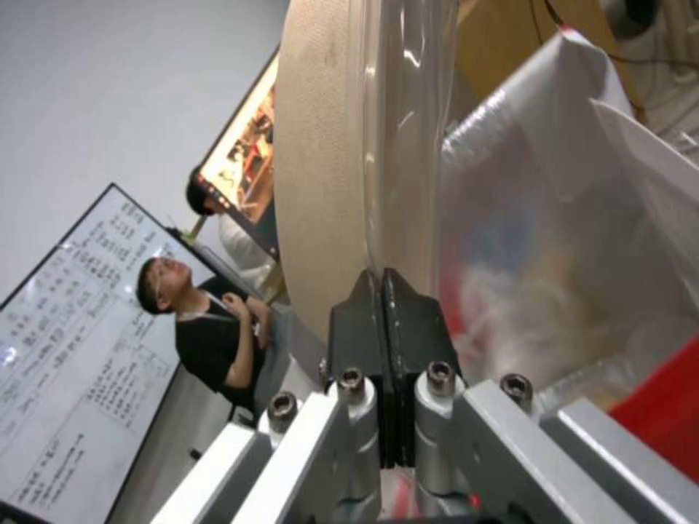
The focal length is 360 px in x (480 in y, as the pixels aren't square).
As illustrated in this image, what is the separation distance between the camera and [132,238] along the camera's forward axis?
2.453m

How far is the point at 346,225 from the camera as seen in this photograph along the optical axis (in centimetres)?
15.2

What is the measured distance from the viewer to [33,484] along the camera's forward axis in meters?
1.660

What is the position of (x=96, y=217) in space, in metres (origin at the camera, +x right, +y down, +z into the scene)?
(-1.705, -0.248, 2.343)

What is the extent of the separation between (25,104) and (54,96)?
0.179 meters

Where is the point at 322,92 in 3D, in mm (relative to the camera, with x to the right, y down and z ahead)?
(-12, -56, 151)

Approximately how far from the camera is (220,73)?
351.7 cm

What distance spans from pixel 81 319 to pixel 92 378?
11.32 inches

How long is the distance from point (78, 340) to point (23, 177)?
0.915 meters

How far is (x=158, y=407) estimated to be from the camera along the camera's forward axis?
2144 mm

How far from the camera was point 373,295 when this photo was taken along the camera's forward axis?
130 mm

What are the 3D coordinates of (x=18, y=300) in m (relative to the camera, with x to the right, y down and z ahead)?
(-1.822, 0.136, 1.911)

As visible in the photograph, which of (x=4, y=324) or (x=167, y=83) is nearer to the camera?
(x=4, y=324)

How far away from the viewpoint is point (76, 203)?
2.341 meters

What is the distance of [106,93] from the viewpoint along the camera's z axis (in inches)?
106.57

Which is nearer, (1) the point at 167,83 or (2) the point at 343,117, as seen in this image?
(2) the point at 343,117

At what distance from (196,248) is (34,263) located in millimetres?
974

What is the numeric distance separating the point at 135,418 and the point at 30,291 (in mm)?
790

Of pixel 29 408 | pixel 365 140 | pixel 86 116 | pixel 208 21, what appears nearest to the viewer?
pixel 365 140

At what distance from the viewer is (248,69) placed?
3785 mm

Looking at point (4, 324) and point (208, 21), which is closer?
point (4, 324)

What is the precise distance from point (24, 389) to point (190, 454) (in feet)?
3.137

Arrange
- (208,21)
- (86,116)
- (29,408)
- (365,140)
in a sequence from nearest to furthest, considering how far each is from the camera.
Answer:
(365,140)
(29,408)
(86,116)
(208,21)
